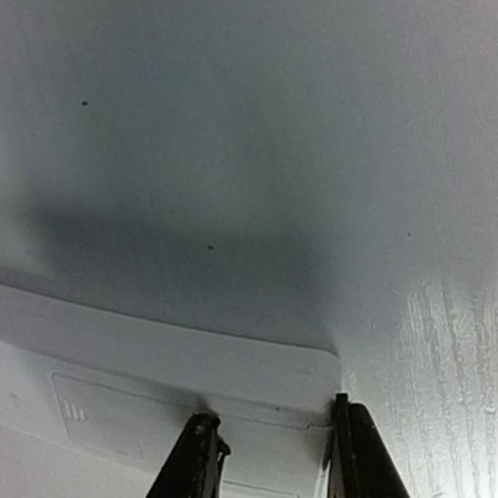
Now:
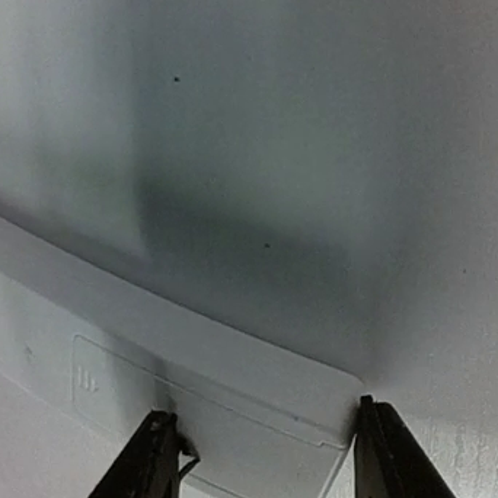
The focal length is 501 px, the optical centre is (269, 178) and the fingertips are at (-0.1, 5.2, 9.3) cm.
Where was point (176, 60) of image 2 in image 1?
[81, 84]
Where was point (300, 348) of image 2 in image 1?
[274, 336]
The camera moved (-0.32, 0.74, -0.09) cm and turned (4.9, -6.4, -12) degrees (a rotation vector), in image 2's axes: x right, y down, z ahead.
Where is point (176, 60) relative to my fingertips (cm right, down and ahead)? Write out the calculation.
Match in image 1: (81, 84)
Lens distortion: too large to triangulate
Estimated depth ≈ 9.7 cm
Right of the camera = (x − centre x) × depth ÷ focal length = (176 − 269) × 9.7 ÷ 501 = -1.8 cm
Down from the camera = (y − centre y) × depth ÷ focal length = (60 − 178) × 9.7 ÷ 501 = -2.3 cm
From the fingertips = (right, down, depth) − fingertips = (-1.8, -2.3, 9.7) − (-0.1, 5.2, 9.3) = (-1.7, -7.5, 0.4) cm
Between the fingers? no
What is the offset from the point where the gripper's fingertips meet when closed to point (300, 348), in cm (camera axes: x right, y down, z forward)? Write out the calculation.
Match in image 1: (274, 336)
Lens distortion: small
Corrected for the turn = (274, 336) rotated by (-4.9, 6.4, 12) degrees = (292, 388)
Parallax in y = 388 − 348 = 40 px
Pixels from centre = 388 − 178 = 210 px
Depth = (focal length × move down − pixels from centre × move ahead) ÷ parallax = (501 × 0.74 − 210 × (-0.09)) ÷ 40 = (370.74 − (-18.9)) ÷ 40 = 389.64 ÷ 40 = 9.7 cm
Right of the camera = (x − centre x) × depth ÷ focal length = (300 − 269) × 9.7 ÷ 501 = 0.6 cm
Down from the camera = (y − centre y) × depth ÷ focal length = (348 − 178) × 9.7 ÷ 501 = 3.3 cm
From the fingertips = (right, down, depth) − fingertips = (0.6, 3.3, 9.7) − (-0.1, 5.2, 9.3) = (0.7, -1.9, 0.4) cm
Between the fingers? maybe
